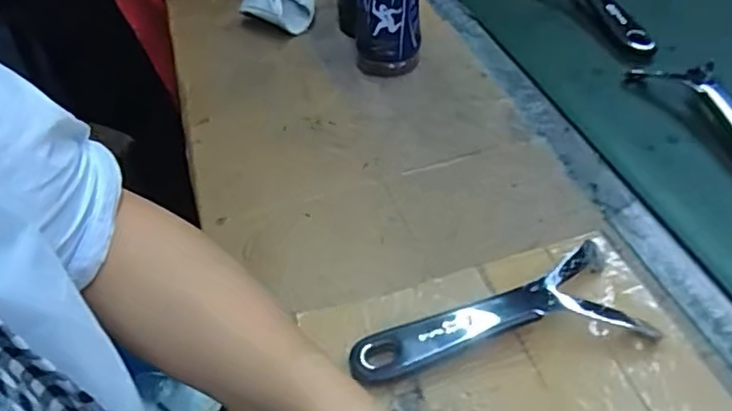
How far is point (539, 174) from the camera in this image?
551mm

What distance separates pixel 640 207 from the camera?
1.680ft

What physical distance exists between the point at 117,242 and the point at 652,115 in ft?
1.590

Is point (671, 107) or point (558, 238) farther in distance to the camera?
point (671, 107)

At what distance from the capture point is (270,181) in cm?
58.0

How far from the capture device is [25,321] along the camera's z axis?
0.856 ft

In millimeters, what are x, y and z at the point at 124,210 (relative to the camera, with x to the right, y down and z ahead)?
(-138, 3, 363)

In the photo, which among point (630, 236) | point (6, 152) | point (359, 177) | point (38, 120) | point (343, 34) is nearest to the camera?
point (6, 152)

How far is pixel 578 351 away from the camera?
1.384ft

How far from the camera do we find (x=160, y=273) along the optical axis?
1.097 feet

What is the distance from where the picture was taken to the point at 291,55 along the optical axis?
0.722 m

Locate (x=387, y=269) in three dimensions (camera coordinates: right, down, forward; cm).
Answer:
(1.6, 4.9, 48.9)

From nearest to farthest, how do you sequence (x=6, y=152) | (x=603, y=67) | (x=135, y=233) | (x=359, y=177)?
1. (x=6, y=152)
2. (x=135, y=233)
3. (x=359, y=177)
4. (x=603, y=67)

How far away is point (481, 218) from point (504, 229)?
0.069 ft

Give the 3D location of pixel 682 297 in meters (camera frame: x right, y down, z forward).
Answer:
(0.223, 0.065, 0.448)

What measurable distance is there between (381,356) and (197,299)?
14.9cm

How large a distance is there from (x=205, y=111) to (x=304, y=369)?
0.424 m

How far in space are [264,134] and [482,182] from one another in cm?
22.1

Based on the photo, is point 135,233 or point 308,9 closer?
point 135,233

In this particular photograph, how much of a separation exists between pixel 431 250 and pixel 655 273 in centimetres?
16.4

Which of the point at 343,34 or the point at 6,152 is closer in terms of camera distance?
the point at 6,152

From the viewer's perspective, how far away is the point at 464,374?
41.6 centimetres

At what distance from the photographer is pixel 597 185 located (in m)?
0.532
